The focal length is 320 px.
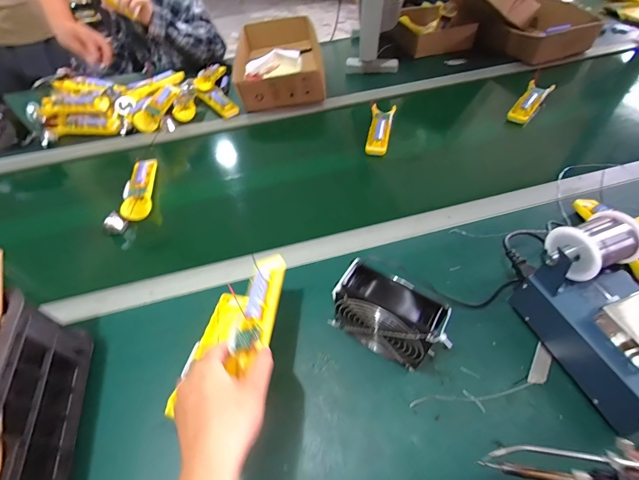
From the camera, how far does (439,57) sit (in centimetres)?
94.0

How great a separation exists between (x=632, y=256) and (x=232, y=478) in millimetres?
484

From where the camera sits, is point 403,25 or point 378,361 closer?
point 378,361

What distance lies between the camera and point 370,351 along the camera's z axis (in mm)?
431

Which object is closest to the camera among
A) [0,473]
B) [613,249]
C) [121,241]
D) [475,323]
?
[0,473]

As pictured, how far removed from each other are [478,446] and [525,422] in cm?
6.4

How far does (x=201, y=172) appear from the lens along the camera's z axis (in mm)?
1362

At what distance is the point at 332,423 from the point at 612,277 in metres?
0.38

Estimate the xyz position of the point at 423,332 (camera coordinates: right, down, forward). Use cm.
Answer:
(10.7, 9.5, 33.2)

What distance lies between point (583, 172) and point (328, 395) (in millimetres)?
611

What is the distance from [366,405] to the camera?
1.276ft

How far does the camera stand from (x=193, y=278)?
53.0 cm

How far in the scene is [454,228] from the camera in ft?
1.78

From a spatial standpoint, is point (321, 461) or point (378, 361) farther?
point (378, 361)

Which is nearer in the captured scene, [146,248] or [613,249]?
[613,249]

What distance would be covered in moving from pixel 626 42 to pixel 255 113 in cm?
107.5

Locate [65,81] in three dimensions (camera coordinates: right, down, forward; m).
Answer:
(-0.654, -0.407, 0.830)

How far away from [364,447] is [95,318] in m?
0.40

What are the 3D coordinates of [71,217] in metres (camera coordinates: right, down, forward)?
(-0.806, -0.073, 1.048)

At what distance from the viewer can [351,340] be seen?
444 mm

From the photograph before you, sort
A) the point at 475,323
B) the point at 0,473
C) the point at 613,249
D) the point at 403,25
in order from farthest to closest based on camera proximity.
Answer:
the point at 403,25
the point at 475,323
the point at 613,249
the point at 0,473

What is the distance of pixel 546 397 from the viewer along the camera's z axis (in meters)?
0.38

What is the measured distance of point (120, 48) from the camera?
43.15 inches
